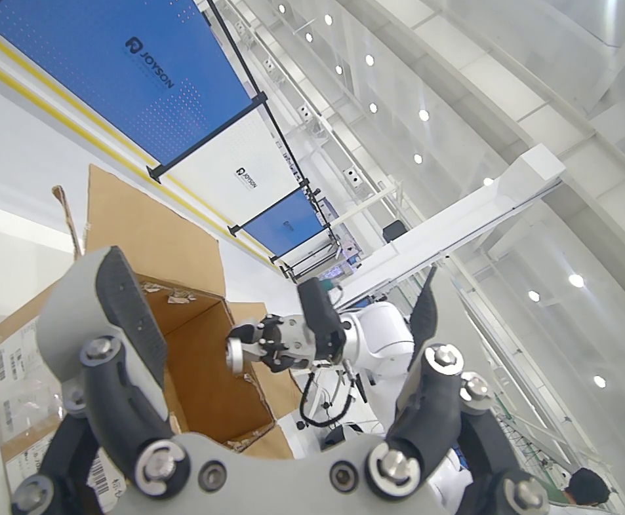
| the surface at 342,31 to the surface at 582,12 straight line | 4.21 m |
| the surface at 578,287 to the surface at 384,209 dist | 3.53 m |
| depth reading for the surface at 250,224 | 3.70 m |
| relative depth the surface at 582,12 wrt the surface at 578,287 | -1.45 m |
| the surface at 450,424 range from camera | 0.07 m |
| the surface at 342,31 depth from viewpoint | 6.54 m |
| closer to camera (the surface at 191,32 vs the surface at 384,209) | The surface at 191,32 |
